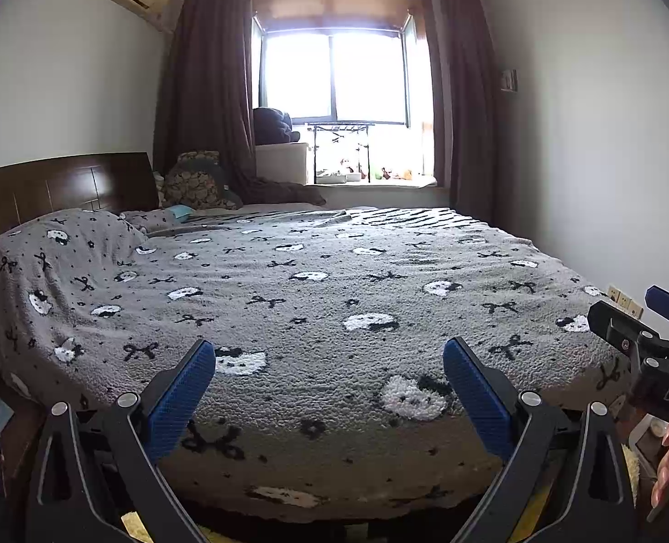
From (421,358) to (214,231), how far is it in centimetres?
105.0

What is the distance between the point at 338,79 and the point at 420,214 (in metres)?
1.76

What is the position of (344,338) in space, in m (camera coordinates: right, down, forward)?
(0.016, 0.106, 0.438)

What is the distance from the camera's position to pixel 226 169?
172.3 centimetres

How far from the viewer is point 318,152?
2127 mm

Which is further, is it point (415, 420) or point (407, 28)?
point (407, 28)

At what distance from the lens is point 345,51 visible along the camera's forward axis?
2.12 meters

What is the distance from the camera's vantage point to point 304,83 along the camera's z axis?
222.1cm

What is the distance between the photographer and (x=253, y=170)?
5.800ft

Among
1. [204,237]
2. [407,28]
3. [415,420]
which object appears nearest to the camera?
[415,420]

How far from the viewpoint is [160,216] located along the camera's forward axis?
121.9cm

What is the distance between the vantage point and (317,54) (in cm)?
212.5

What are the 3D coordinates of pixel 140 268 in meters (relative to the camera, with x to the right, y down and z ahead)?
(-0.627, -0.005, 0.755)

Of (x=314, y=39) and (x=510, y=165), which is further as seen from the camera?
(x=314, y=39)

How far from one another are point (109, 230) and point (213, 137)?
1174 mm

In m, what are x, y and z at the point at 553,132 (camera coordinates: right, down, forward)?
(1.371, -0.843, 1.185)

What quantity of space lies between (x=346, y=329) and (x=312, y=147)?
178.4cm

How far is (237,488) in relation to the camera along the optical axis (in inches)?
10.67

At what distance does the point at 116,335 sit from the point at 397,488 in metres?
0.54

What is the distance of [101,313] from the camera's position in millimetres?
479

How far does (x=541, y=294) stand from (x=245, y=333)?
2.106 ft

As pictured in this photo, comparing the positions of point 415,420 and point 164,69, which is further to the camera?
point 164,69

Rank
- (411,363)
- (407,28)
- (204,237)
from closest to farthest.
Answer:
(411,363) → (204,237) → (407,28)
